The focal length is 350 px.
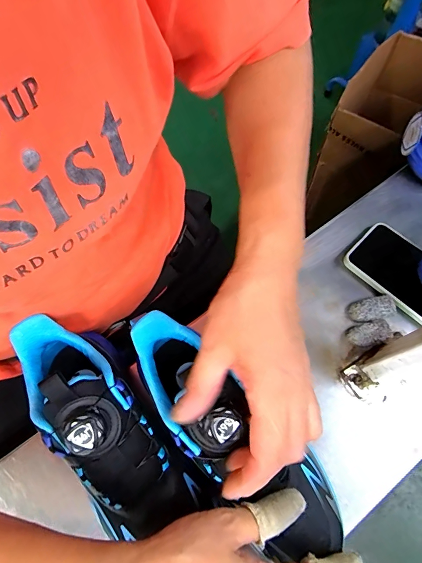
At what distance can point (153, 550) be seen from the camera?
196mm

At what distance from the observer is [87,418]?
9.15 inches

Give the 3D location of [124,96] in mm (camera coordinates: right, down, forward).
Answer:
(-46, -98, 183)

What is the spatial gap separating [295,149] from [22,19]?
166mm

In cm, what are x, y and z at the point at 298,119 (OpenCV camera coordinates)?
(6.0, -11.2, 24.0)

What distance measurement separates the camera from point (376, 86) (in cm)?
105.6

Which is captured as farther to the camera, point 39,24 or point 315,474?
point 315,474

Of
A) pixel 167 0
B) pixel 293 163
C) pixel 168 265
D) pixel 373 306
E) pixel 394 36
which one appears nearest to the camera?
pixel 167 0

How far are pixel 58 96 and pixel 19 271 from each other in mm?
94

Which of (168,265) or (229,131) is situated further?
(168,265)

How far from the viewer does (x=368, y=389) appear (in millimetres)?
346

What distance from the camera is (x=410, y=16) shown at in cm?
111.0

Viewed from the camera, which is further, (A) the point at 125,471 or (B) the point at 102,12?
(A) the point at 125,471

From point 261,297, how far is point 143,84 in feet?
0.443

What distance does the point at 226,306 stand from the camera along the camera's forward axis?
205 mm

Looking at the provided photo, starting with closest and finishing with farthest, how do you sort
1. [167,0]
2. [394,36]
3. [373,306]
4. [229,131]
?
[167,0] → [229,131] → [373,306] → [394,36]

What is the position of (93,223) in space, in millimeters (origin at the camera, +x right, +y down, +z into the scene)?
(-71, -35, 211)

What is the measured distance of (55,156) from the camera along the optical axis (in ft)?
0.549

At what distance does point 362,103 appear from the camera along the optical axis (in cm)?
111.5

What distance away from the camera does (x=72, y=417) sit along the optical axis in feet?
0.762

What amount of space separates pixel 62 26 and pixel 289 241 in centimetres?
15.7

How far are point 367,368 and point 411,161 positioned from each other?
275 millimetres

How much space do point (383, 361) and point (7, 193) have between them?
30.6 cm
